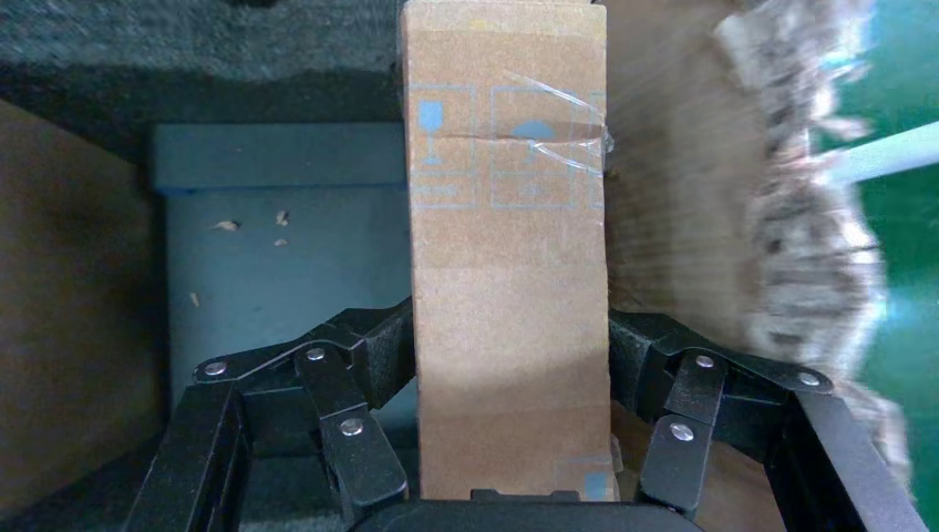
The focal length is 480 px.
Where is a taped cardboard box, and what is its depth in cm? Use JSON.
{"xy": [503, 58], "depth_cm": 12.1}
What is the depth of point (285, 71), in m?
0.246
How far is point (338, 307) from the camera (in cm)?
34.2
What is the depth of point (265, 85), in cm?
25.6
